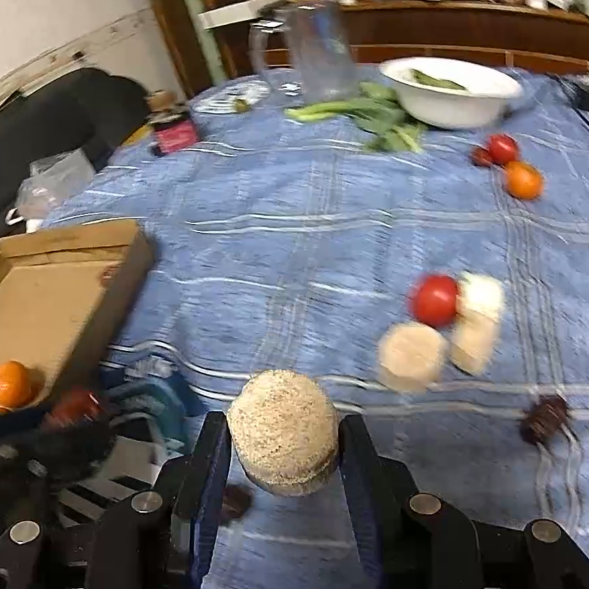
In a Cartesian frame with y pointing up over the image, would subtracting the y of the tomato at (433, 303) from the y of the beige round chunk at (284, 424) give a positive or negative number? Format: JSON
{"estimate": "negative"}
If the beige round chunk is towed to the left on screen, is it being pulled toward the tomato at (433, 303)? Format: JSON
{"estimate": "no"}
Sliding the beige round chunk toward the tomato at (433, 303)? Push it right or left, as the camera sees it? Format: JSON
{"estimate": "right"}
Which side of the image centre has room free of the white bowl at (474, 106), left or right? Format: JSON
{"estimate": "left"}
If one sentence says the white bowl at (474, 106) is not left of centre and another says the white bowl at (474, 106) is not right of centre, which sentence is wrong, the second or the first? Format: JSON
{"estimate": "the second"}
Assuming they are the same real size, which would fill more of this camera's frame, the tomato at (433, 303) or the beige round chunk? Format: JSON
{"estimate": "the beige round chunk"}
